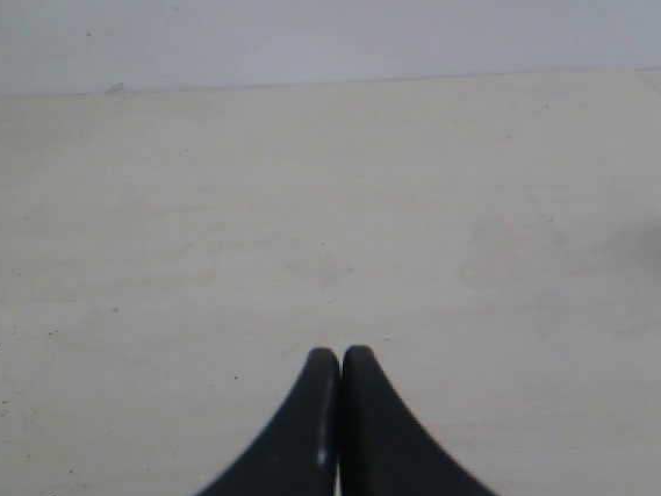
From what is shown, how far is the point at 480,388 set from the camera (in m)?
0.309

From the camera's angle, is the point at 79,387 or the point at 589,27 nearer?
the point at 79,387

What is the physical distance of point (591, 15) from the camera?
61.6 centimetres

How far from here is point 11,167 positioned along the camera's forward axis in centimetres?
53.2

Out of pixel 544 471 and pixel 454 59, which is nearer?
pixel 544 471

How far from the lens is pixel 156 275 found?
397 mm

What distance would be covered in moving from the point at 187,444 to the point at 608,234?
31.5 centimetres

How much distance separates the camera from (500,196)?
0.457m

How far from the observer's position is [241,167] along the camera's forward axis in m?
0.514

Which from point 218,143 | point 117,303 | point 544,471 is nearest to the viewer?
point 544,471

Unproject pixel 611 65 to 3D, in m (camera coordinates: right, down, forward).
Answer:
(0.324, -0.210, 0.654)

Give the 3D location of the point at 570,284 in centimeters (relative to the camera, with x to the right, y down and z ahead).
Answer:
(15.6, 2.3, 37.0)

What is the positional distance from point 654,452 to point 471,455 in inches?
3.42

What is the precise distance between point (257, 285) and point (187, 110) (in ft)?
1.016

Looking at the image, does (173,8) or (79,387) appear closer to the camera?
(79,387)

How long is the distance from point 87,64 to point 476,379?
558 mm

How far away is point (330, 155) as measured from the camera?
527 millimetres

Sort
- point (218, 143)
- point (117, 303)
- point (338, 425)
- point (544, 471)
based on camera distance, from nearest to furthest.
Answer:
1. point (338, 425)
2. point (544, 471)
3. point (117, 303)
4. point (218, 143)

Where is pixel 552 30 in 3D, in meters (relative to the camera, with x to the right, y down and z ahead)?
(0.245, -0.240, 0.626)

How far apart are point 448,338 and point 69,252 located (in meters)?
0.278

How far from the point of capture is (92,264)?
1.348 ft

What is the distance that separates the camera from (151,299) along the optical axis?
379 mm
